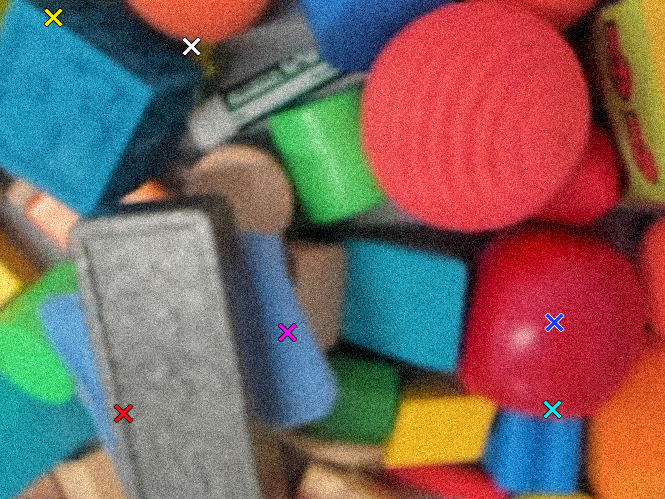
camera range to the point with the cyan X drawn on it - 37 cm
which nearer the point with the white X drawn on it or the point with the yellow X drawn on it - the point with the yellow X drawn on it
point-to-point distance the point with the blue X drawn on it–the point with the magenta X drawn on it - 10 cm
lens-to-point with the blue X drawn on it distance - 36 cm
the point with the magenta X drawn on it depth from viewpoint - 34 cm
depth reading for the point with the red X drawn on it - 32 cm
